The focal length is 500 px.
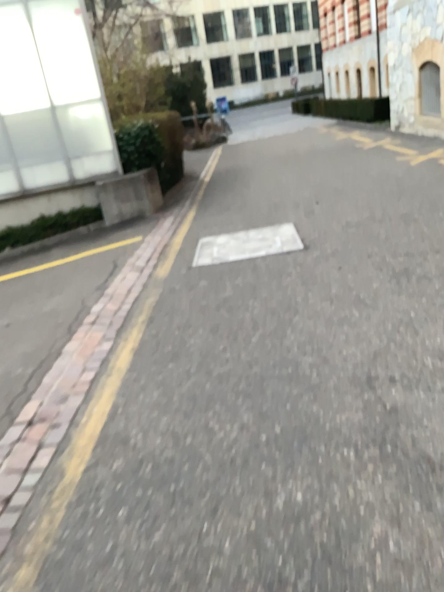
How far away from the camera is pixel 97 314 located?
4066 mm

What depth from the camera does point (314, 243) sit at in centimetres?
478

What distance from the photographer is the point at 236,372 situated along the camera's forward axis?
9.23 feet

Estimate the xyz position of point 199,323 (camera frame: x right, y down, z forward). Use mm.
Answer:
(-157, 244, 3561)

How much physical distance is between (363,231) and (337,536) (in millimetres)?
3639

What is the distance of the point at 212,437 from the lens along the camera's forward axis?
7.50ft

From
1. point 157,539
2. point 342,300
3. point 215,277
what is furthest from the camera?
point 215,277

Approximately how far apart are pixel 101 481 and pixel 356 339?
1.59m

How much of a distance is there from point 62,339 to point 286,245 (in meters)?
2.31

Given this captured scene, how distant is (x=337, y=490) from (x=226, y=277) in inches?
105

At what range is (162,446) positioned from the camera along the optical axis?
90.2 inches

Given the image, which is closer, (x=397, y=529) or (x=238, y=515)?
(x=397, y=529)

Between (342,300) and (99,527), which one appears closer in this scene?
(99,527)

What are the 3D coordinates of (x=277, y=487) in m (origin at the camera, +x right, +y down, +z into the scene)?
(0.22, 0.76, 1.91)

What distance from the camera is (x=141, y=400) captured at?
272 cm

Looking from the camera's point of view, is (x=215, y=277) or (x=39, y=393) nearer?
(x=39, y=393)

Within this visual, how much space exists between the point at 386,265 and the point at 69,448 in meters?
2.72

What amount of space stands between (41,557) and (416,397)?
1.67 meters

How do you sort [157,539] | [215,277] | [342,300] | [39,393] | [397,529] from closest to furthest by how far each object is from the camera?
[397,529] → [157,539] → [39,393] → [342,300] → [215,277]

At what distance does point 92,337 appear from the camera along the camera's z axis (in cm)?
363

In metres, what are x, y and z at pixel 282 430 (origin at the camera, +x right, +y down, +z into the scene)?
(0.27, 0.63, 2.24)

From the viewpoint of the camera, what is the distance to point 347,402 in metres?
2.34

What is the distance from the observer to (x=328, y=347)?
2.88m
